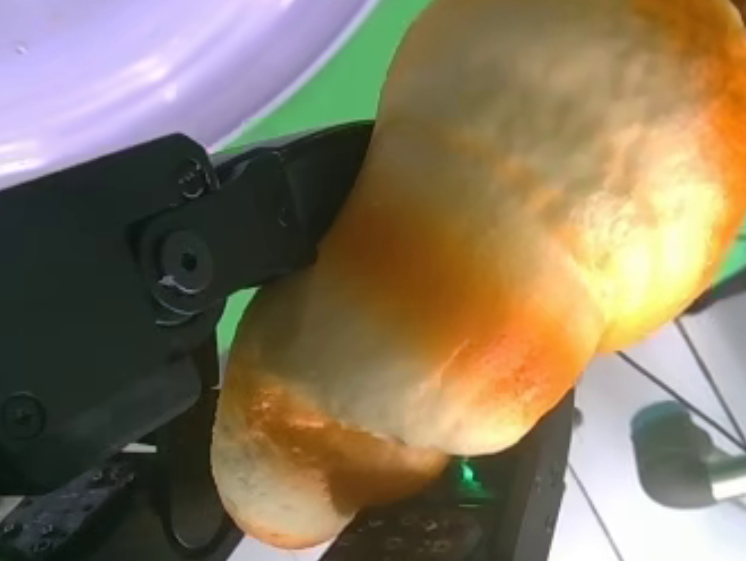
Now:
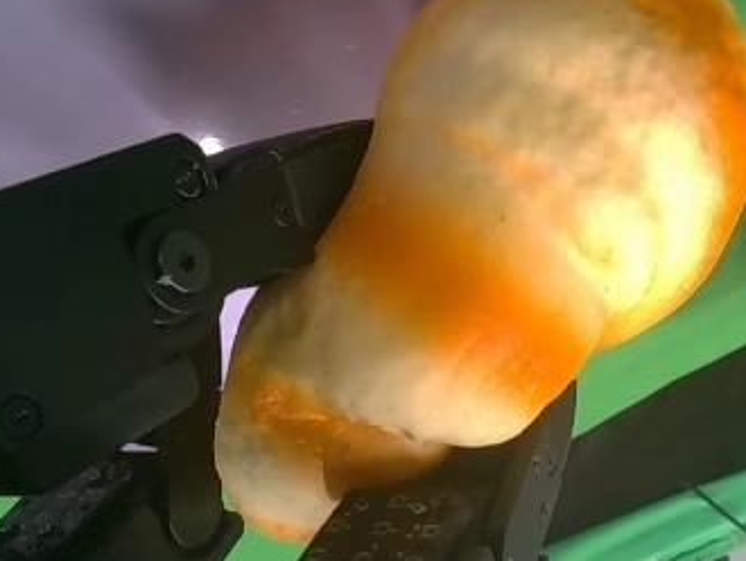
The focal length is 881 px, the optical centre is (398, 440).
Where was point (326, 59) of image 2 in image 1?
out of view
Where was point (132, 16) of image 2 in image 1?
out of view
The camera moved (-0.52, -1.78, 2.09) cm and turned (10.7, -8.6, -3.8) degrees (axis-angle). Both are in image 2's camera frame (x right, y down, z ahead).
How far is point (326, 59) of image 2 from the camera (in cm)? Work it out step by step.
Match in image 1: out of view, so can't triangulate
Depth by eye ~ 16.2 cm
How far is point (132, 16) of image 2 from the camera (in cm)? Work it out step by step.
Match in image 1: out of view, so can't triangulate
Depth by eye ~ 13.6 cm
